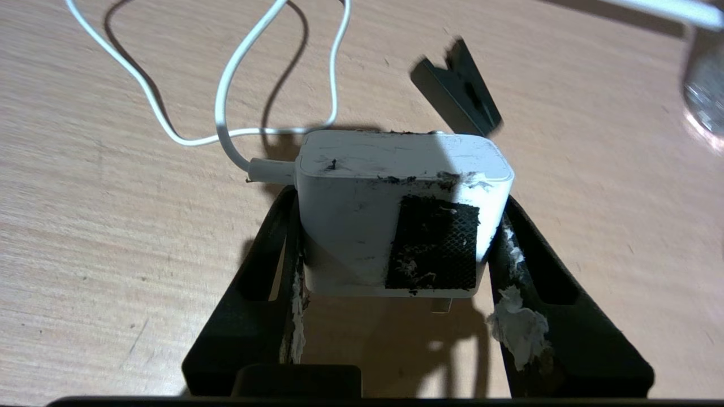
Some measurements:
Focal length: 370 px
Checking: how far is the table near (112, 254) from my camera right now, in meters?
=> 0.195 m
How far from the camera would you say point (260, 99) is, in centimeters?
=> 23.6 cm
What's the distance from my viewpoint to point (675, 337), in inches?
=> 8.6 in
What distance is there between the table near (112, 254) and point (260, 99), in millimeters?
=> 123 mm
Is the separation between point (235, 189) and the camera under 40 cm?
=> yes
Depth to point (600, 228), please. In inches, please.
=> 9.3 in
